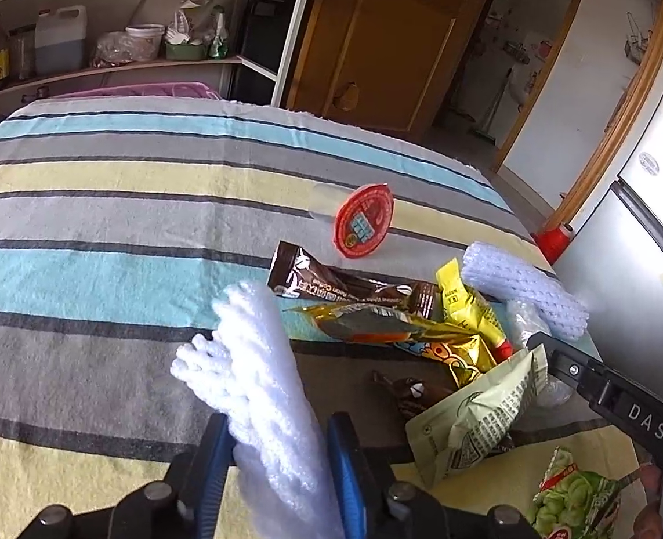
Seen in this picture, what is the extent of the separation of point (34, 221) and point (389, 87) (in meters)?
1.405

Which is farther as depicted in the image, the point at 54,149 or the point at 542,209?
the point at 542,209

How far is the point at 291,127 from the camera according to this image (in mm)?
338

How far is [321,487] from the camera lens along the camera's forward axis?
0.086 m

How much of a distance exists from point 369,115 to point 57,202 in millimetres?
1353

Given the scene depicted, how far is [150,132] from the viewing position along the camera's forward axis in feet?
0.851

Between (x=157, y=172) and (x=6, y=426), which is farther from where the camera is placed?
(x=157, y=172)

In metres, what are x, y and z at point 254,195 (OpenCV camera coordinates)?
(-0.049, -0.049, 0.227)

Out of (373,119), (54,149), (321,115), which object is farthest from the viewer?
(373,119)

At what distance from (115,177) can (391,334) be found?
198 millimetres

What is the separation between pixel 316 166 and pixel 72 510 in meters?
0.277

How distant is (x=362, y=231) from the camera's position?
0.205 meters

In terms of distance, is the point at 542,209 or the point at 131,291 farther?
the point at 542,209

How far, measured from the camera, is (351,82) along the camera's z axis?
118.9 centimetres

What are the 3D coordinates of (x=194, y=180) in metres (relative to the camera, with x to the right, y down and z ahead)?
(-0.089, -0.063, 0.222)

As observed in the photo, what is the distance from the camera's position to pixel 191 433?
10.9 cm

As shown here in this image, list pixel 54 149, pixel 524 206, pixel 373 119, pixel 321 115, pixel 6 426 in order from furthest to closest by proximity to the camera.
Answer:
pixel 524 206
pixel 373 119
pixel 321 115
pixel 54 149
pixel 6 426

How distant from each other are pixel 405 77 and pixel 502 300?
4.441 ft

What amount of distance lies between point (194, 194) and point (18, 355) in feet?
0.464

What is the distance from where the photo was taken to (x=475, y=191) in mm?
380

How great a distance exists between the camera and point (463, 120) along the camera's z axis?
2.949 metres

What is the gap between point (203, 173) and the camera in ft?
0.754

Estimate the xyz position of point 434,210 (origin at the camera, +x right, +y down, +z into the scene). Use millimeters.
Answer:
(90, -53, 302)
